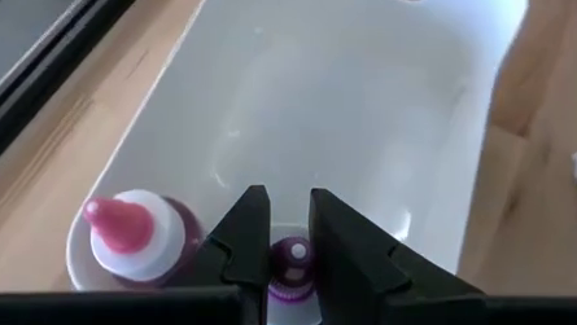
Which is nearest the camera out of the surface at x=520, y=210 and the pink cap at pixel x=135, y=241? The pink cap at pixel x=135, y=241 is closer to the camera.
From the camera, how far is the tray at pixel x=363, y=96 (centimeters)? Somewhere near 25.1 centimeters.
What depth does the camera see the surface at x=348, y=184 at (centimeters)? Maybe 23.3 centimeters.
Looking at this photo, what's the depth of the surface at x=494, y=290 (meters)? Depth: 0.212 meters.
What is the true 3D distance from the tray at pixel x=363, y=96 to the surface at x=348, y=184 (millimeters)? Best guess: 56 millimeters.
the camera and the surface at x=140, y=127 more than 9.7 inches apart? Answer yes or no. no
